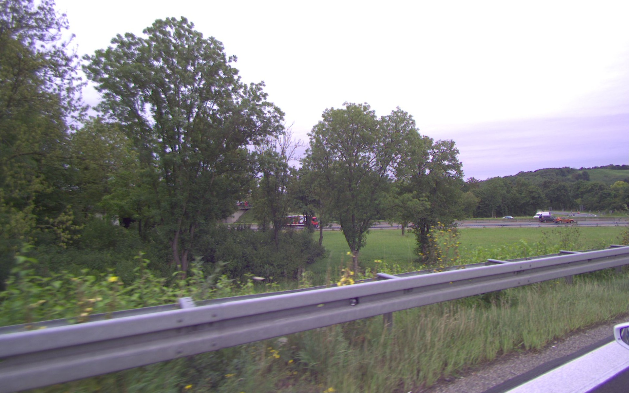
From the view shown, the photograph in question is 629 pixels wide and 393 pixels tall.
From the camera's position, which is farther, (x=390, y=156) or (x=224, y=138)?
(x=390, y=156)

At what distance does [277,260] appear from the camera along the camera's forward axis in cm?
2835

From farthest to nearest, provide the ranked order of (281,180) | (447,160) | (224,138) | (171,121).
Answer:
(447,160), (281,180), (224,138), (171,121)

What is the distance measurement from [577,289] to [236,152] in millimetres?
21781

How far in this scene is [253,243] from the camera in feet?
111

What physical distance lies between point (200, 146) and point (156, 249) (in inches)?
416

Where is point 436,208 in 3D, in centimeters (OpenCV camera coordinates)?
(1332, 100, 3594)

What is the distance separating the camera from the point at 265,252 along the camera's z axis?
29811 millimetres

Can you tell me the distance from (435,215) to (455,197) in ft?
12.2

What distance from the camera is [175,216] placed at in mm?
24044

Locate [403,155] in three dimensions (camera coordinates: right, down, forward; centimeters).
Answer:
(873, -419, 3244)

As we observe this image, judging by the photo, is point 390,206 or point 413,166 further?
point 413,166

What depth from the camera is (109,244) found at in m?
29.0

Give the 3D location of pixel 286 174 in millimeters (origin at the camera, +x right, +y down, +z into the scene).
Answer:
(-3238, -2564, 34470)

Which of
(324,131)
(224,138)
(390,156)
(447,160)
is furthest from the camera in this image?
(447,160)

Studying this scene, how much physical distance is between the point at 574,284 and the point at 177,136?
924 inches

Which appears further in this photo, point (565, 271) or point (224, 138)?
point (224, 138)

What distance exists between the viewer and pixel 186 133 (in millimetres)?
22633

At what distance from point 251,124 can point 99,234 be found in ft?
65.6

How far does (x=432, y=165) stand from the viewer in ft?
112

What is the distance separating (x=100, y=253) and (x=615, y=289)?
28886 millimetres

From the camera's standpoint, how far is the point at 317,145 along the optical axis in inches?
1049

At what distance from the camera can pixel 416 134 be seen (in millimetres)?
30599
